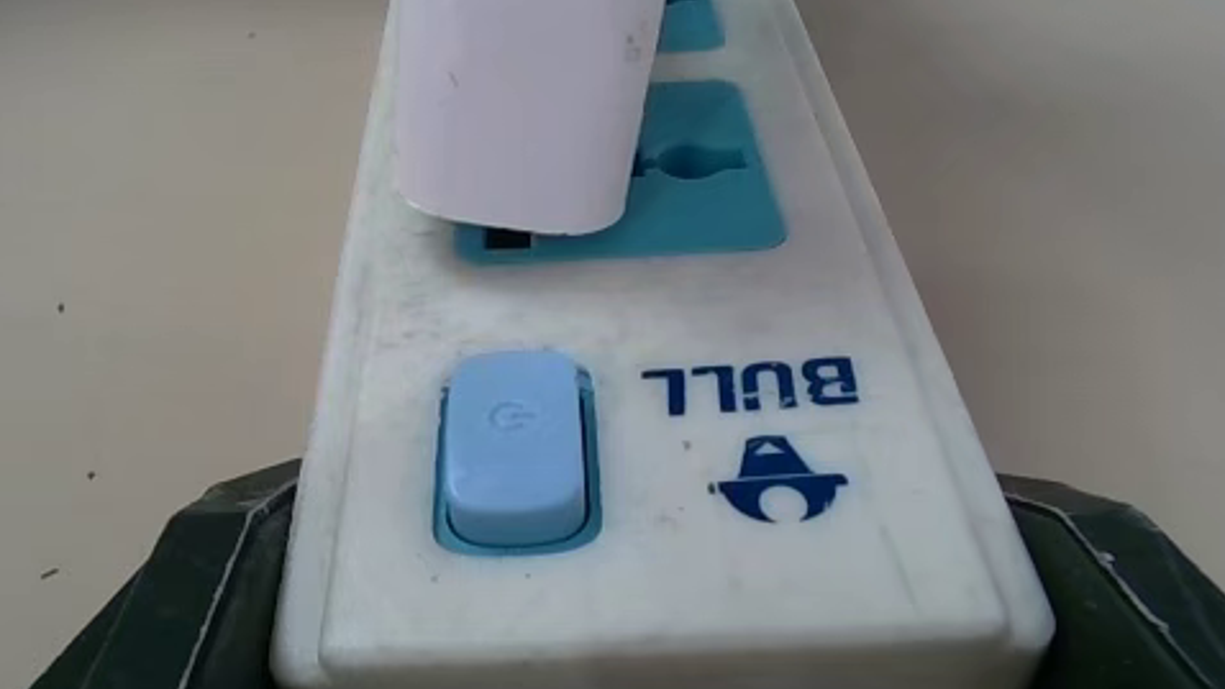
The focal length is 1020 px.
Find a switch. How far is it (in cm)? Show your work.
Position in the image: (516, 439)
Opposite edges: (442, 449), (585, 449)
Span in the image = 585 − 442 = 143 px
True span ≈ 1.1 cm
Depth = focal length × true span ÷ span in the image = 1020 × 1.1 ÷ 143 = 7.8 cm
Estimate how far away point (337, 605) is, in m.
0.071
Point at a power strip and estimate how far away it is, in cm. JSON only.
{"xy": [795, 590], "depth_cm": 7.0}
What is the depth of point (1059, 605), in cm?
7.3
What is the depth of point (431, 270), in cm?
9.5
